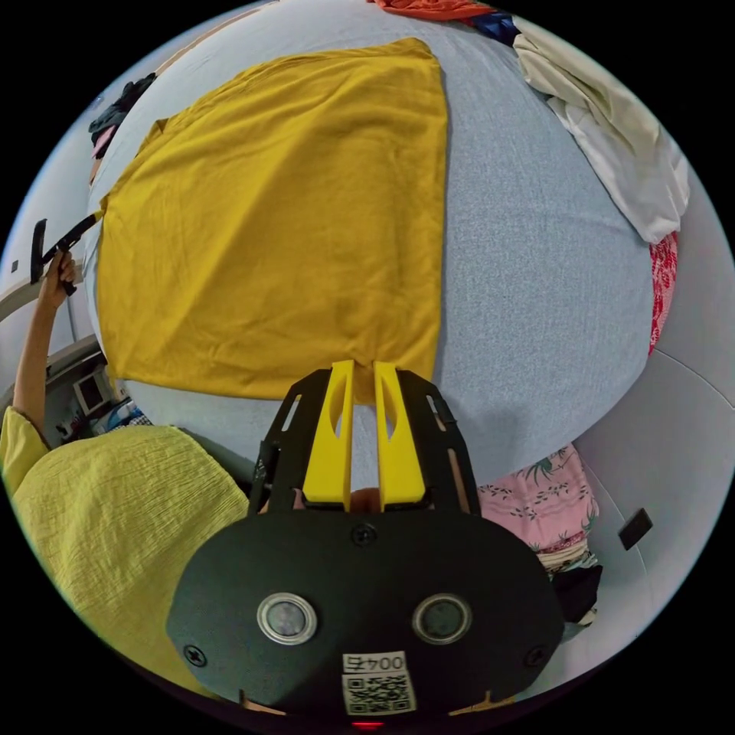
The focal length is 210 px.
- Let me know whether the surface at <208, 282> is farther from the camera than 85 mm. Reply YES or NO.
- YES.
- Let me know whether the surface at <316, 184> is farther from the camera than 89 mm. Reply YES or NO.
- YES.
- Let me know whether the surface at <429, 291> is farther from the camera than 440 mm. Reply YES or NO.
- NO.
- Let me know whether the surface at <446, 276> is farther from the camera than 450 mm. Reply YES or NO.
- NO.
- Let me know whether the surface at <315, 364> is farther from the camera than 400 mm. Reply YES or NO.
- NO.
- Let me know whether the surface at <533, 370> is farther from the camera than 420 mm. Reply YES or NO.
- NO.
